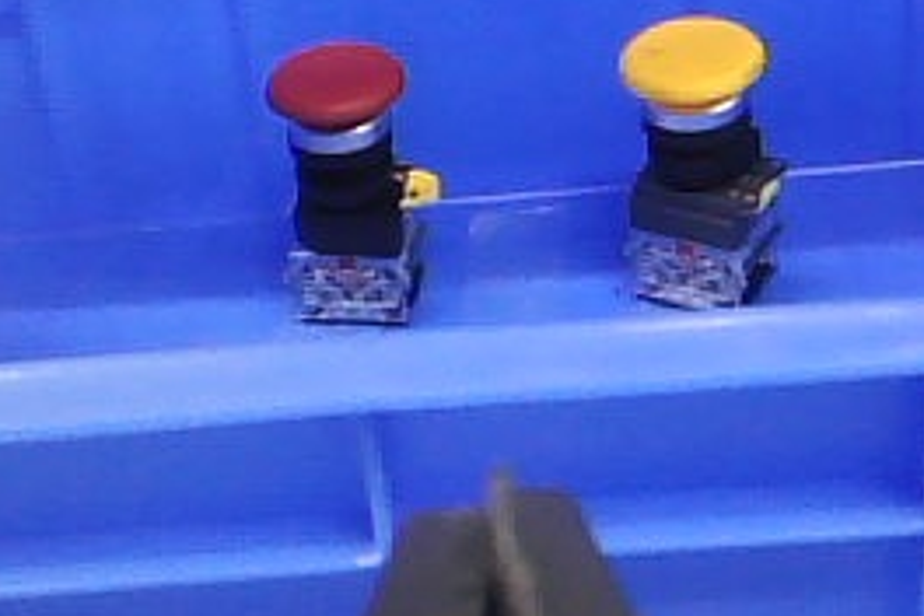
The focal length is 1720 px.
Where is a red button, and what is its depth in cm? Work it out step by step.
Location: (334, 85)
Edges: (267, 87), (404, 87)
Size in pixels = 404 - 267 = 137 px
Physical size ~ 3.8 cm
Distance from the camera = focal length * physical size / size in pixels = 1720 * 3.8 / 137 = 47.7 cm
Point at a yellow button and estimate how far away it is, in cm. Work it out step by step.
Location: (698, 61)
Edges: (621, 63), (764, 63)
Size in pixels = 764 - 621 = 143 px
Physical size ~ 3.8 cm
Distance from the camera = focal length * physical size / size in pixels = 1720 * 3.8 / 143 = 45.7 cm
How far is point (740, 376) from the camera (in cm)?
20.1
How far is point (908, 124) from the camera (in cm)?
53.7
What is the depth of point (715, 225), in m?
0.473
